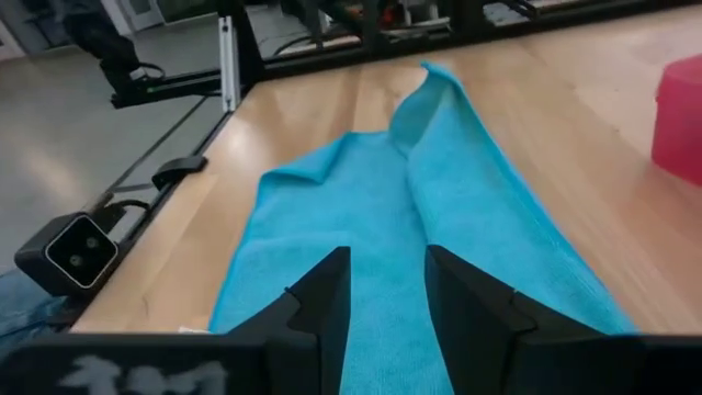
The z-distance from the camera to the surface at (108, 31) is 59.2 cm.
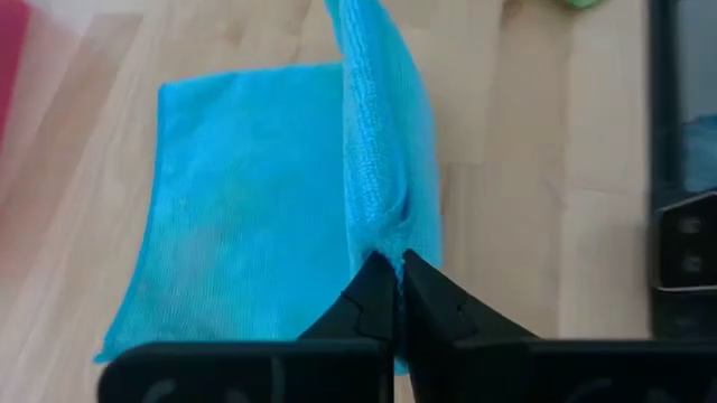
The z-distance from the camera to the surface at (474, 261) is 20.4 cm.
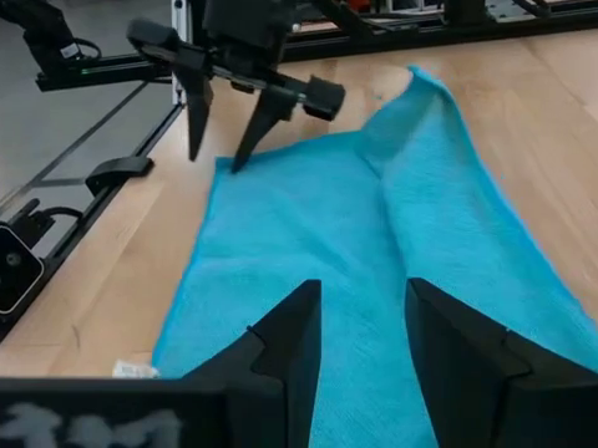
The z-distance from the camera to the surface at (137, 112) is 276.2 cm.
